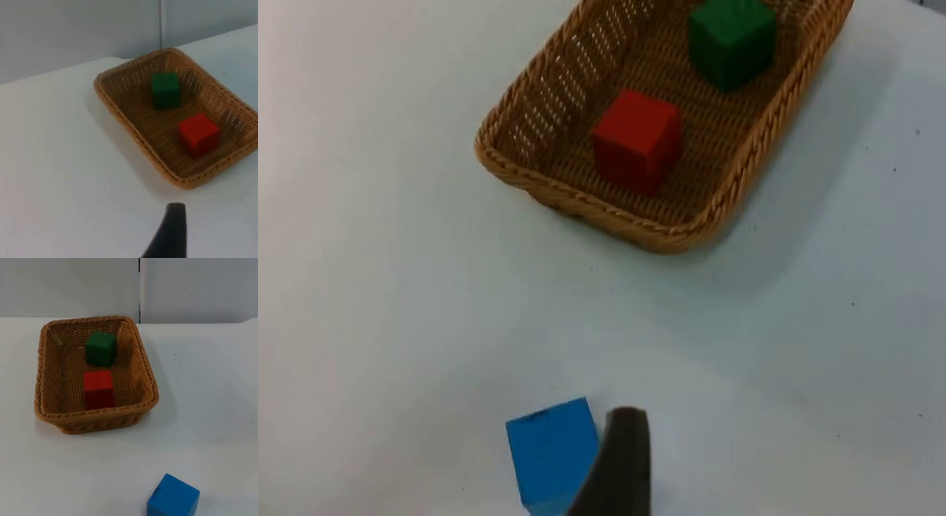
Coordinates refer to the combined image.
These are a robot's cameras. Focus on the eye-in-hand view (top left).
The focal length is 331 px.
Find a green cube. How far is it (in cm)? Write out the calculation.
Position in the image: (166, 89)
Edge pixels: (164, 72), (167, 108)
Span in the image = √((167 − 164)² + (108 − 72)²) = 36 px
Real span ≈ 6.8 cm
Distance from the camera = focal length × real span ÷ span in the image = 331 × 6.8 ÷ 36 = 62.5 cm
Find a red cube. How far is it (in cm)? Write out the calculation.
Position in the image: (198, 134)
Edge pixels: (188, 119), (211, 150)
Span in the image = √((211 − 188)² + (150 − 119)²) = 39 px
Real span ≈ 6.8 cm
Distance from the camera = focal length × real span ÷ span in the image = 331 × 6.8 ÷ 39 = 57.7 cm
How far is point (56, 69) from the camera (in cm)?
72.5
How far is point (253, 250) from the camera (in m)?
0.470
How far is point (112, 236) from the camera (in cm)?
48.4
